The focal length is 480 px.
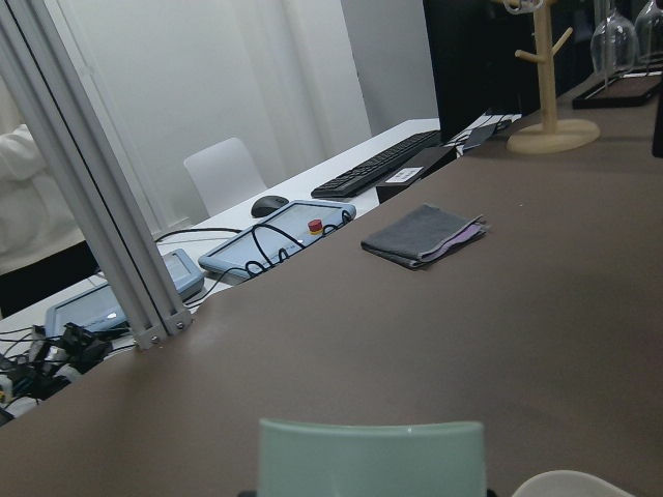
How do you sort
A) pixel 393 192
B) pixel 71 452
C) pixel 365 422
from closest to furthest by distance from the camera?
pixel 365 422 → pixel 71 452 → pixel 393 192

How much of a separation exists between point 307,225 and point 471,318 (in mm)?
581

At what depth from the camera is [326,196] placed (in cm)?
125.0

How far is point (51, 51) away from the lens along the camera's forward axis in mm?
478

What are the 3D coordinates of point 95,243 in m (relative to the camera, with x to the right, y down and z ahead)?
(-0.265, -0.009, 0.541)

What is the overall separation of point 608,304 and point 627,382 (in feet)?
0.362

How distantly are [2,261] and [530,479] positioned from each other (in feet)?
4.326

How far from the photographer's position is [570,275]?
0.521 m

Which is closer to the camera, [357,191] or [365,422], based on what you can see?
[365,422]

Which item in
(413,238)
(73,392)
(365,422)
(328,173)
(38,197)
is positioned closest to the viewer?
(365,422)

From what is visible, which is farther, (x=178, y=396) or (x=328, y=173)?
(x=328, y=173)

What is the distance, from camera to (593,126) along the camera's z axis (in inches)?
37.79

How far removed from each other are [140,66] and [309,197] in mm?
1366

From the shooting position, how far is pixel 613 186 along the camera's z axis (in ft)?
2.337

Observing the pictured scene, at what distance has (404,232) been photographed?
690 millimetres

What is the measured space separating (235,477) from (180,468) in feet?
0.168

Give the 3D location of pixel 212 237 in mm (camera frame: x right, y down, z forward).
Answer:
(-284, -33, 1149)

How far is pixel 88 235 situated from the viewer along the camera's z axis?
1.754ft

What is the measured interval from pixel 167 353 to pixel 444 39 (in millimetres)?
754

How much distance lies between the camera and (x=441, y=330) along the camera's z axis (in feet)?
1.570

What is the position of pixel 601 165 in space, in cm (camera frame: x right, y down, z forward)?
(45.0, -14.4, 80.4)

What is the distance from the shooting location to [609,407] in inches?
13.82

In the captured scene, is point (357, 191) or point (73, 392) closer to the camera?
point (73, 392)
